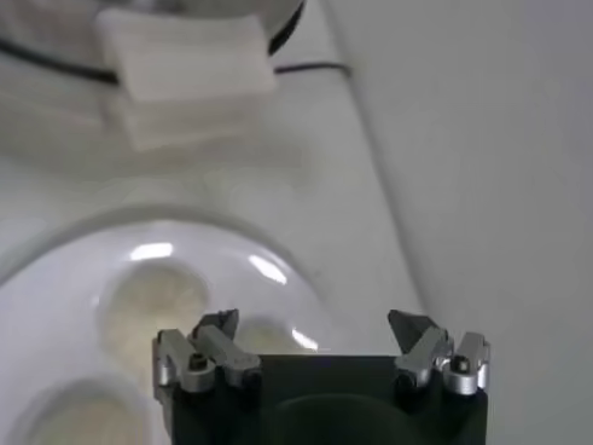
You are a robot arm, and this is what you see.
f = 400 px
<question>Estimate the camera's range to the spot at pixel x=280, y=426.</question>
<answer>Roughly 123 mm</answer>
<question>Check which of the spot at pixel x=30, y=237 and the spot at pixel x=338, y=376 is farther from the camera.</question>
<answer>The spot at pixel x=30, y=237</answer>
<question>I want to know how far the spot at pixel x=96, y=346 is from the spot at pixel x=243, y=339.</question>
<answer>Roughly 111 mm</answer>
